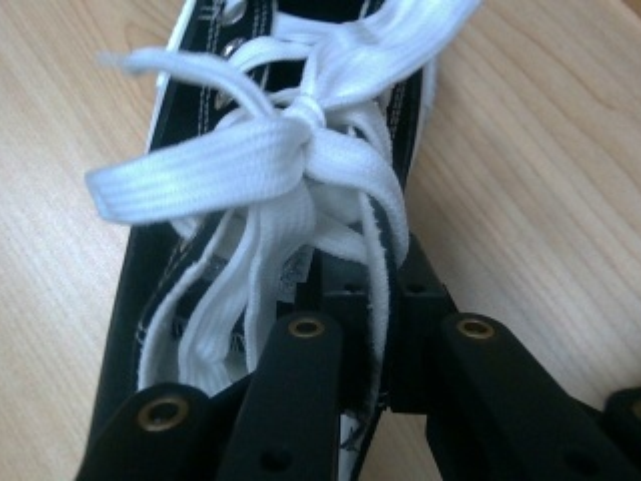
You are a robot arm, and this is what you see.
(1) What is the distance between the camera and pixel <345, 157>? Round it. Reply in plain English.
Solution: Around 8 cm.
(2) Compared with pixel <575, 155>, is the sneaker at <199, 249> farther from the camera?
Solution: No
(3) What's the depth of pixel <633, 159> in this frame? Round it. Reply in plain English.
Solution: 17 cm or so.
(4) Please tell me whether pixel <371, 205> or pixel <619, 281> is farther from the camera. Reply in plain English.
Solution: I think pixel <619, 281>.
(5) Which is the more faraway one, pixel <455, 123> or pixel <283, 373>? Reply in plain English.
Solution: Pixel <455, 123> is further.
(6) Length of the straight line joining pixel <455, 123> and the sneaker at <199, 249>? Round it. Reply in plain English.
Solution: roughly 12 cm
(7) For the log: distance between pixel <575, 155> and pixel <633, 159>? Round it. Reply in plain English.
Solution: The distance is about 2 cm.
